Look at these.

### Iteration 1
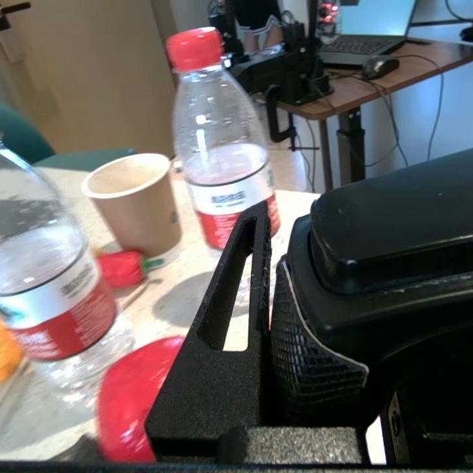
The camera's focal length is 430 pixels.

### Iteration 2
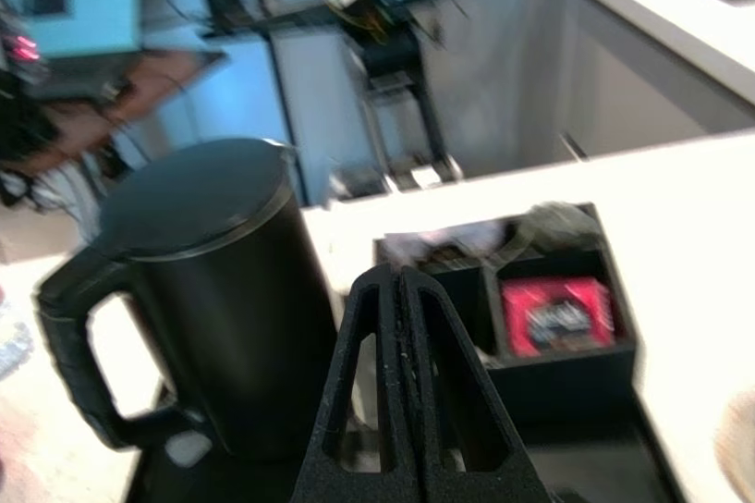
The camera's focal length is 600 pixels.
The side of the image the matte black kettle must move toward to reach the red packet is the right.
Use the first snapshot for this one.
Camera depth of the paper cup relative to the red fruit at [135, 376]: farther.
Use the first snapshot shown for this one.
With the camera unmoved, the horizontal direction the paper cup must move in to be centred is right.
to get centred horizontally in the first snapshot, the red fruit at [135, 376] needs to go right.
